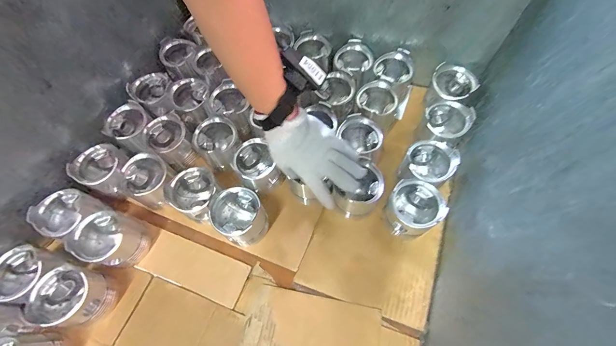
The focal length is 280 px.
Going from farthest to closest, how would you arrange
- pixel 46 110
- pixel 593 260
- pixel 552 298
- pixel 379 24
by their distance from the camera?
pixel 379 24 → pixel 46 110 → pixel 552 298 → pixel 593 260

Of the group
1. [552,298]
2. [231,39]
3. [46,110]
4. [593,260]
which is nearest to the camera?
[593,260]

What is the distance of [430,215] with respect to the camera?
1.616 ft

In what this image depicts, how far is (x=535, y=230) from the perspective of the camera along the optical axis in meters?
0.265

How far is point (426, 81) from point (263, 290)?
538 mm

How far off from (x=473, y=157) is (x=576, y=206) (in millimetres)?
282

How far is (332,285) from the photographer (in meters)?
0.484

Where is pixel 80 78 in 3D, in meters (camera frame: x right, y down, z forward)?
(-0.410, -0.170, 0.513)

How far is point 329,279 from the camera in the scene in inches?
19.26

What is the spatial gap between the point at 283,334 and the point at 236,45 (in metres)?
0.428

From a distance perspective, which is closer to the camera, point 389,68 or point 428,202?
point 428,202

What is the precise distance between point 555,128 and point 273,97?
1.057ft

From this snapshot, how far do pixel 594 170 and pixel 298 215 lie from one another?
41.2 cm

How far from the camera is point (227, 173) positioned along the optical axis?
1.938 feet

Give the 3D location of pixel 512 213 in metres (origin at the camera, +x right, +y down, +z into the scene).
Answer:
(0.230, 0.046, 0.319)

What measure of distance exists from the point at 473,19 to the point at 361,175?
34.3 centimetres

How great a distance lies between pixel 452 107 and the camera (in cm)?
54.9

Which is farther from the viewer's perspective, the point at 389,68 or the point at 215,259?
the point at 389,68

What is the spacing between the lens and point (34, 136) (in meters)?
0.472

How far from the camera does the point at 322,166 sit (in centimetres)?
42.8

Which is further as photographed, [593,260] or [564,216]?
[564,216]

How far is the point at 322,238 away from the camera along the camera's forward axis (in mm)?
522

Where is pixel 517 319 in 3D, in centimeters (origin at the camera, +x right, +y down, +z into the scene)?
(18.9, 13.3, 25.6)
